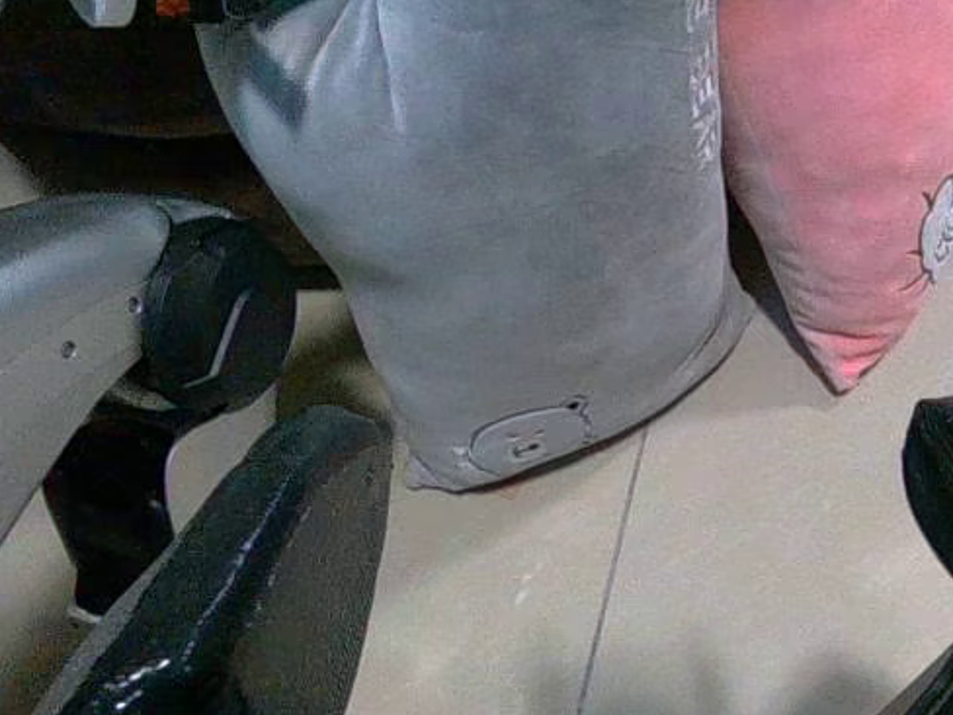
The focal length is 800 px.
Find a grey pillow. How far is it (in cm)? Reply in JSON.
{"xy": [483, 120], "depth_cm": 33.7}
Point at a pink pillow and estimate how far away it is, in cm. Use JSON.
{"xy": [852, 73], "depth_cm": 38.8}
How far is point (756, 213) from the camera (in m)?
0.45
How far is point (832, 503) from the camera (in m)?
0.49
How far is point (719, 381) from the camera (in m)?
0.54
